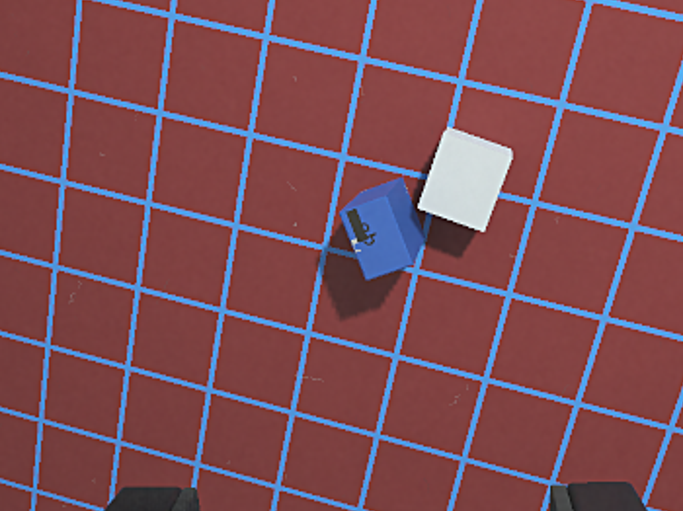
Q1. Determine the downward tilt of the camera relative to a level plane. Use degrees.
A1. 70°

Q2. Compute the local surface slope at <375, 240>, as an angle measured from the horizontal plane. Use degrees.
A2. 0°

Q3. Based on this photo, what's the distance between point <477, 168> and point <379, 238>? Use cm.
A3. 6.0 cm

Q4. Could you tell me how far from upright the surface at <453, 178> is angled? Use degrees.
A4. 90°

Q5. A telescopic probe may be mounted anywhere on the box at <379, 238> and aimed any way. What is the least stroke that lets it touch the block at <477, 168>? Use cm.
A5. 0.7 cm

